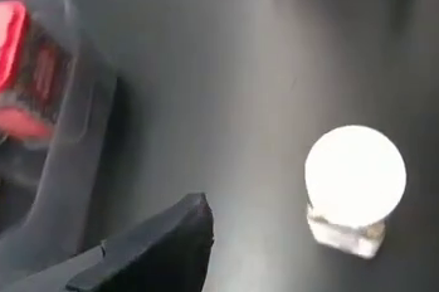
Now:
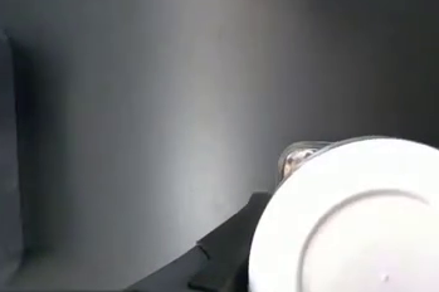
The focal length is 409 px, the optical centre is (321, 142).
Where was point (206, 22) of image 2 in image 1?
[280, 74]
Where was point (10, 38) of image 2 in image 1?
[117, 75]
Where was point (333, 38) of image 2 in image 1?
[392, 94]
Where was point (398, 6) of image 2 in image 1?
out of view
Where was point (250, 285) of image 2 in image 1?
moved
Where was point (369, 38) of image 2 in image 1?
[425, 97]
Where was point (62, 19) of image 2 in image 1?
[161, 64]
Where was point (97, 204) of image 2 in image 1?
hidden
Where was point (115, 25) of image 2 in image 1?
[202, 72]
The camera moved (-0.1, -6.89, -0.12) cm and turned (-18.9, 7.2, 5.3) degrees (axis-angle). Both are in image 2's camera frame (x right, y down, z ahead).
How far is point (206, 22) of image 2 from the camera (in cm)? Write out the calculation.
In image 1: (280, 74)
Lens distortion: small
With the camera's turn undone = (280, 74) rotated by (18.9, -7.2, -5.3) degrees = (205, -75)
Parallax in y = -75 - 22 = -97 px
Pixels from centre = -75 - 142 = -217 px
Depth = (focal length * move down - pixels from centre * move ahead) / parallax = (409 * (-6.89) - (-217) * (-0.12)) / (-97) = (-2818.01 - 26.04) / (-97) = -2844.05 / (-97) = 29.3 cm
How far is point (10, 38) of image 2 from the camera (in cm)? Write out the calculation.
In image 1: (117, 75)
Lens distortion: too large to triangulate
Depth: about 28.7 cm
